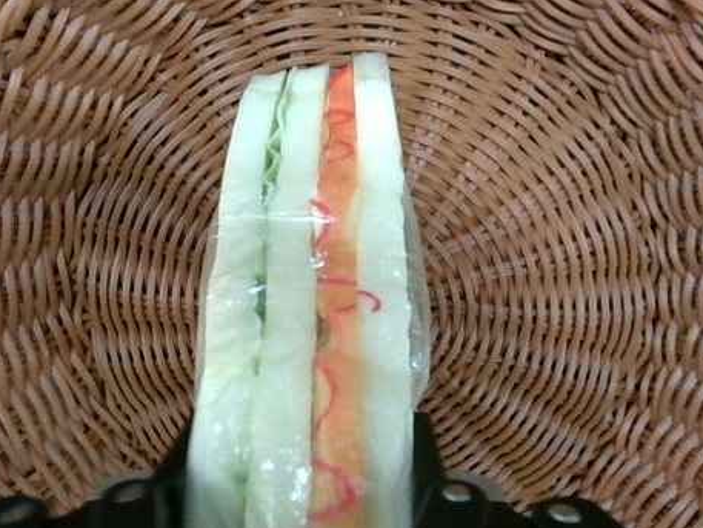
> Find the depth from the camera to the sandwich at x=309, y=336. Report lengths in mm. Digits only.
138
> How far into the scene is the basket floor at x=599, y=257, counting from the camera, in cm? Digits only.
21.0
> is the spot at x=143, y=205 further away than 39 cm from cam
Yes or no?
No
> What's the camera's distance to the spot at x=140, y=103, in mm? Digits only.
212
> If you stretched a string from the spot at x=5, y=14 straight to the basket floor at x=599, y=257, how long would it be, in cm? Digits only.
20.1
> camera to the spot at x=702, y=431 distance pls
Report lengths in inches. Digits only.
7.9
